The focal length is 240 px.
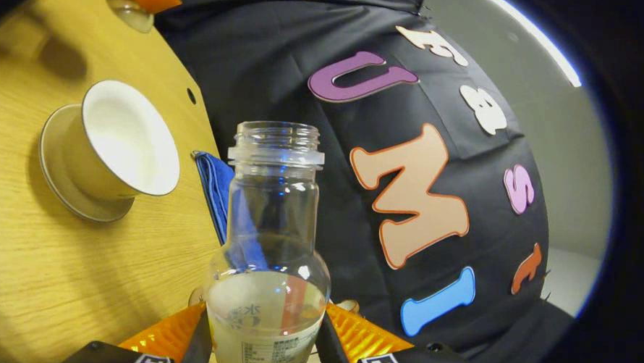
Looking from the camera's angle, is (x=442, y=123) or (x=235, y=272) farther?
(x=442, y=123)

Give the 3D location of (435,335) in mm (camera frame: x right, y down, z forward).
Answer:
(418, 531, 527)

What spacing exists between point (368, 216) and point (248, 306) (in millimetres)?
527

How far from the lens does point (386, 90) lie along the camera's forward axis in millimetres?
678

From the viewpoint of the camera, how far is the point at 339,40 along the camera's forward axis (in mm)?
731

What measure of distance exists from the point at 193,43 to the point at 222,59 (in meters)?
0.224

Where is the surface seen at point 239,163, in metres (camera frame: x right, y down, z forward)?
(-0.033, -0.009, 0.089)

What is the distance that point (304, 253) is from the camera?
3.80 inches

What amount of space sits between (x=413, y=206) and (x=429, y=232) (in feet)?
0.317

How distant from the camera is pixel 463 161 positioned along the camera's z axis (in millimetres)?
643

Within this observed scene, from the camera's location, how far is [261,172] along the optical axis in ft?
0.288

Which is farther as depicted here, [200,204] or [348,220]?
[348,220]

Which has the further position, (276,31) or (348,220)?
(276,31)

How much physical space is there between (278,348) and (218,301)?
0.125 feet

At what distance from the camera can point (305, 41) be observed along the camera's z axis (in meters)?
0.715

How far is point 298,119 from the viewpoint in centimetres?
64.3

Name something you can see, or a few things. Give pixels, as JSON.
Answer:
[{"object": "water bottle", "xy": [267, 284]}, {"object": "teacup", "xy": [121, 143]}, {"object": "lid", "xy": [131, 9]}]

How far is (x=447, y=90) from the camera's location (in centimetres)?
73.0
